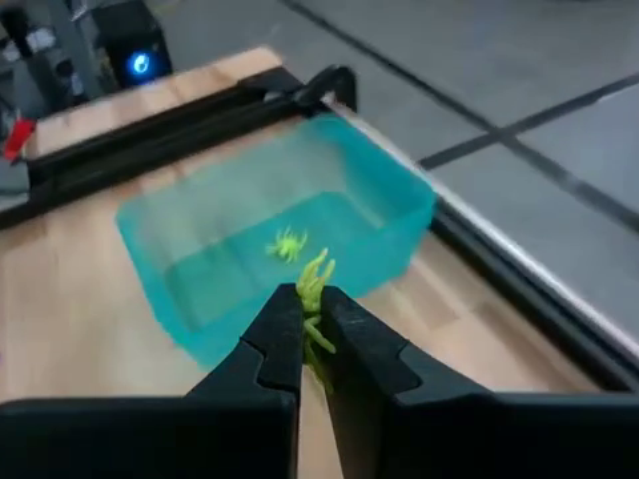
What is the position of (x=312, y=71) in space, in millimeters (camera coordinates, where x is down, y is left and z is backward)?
(-870, 41, -2229)

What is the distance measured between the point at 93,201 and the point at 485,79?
2016 mm

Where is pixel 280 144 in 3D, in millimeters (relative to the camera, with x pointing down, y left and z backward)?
(-75, 31, -340)

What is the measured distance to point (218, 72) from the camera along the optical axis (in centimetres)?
54.8

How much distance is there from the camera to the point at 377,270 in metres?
0.29

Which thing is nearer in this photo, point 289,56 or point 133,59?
point 133,59

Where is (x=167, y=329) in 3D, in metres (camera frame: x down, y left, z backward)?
(0.048, 0.082, -0.225)

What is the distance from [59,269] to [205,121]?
20.4 centimetres

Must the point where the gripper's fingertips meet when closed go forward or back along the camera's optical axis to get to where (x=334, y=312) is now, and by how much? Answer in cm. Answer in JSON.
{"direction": "back", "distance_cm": 2.0}

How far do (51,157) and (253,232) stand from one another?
0.766ft

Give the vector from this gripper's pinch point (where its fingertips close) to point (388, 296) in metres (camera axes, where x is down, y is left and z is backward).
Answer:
(0.021, -0.046, -0.192)

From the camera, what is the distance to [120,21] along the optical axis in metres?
1.61

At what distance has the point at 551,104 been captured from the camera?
1.85 m

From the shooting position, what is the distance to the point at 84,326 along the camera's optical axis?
29.9 cm

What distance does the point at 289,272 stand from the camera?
32.0cm

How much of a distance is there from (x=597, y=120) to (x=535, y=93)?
268 mm

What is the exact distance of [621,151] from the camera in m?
1.62

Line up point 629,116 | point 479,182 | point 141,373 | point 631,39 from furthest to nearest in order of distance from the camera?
1. point 631,39
2. point 629,116
3. point 479,182
4. point 141,373

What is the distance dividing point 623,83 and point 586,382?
2143 mm

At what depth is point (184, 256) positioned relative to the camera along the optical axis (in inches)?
13.26

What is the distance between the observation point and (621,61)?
79.98 inches

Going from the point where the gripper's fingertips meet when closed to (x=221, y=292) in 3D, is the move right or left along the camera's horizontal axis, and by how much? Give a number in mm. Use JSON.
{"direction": "left", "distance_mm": 73}

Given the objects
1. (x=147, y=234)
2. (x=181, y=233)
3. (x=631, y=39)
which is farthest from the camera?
(x=631, y=39)

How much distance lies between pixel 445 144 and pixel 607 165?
54.1cm

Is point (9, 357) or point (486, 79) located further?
point (486, 79)

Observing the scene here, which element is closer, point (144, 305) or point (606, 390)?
point (606, 390)

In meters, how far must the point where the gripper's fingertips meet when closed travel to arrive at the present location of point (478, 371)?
0.19
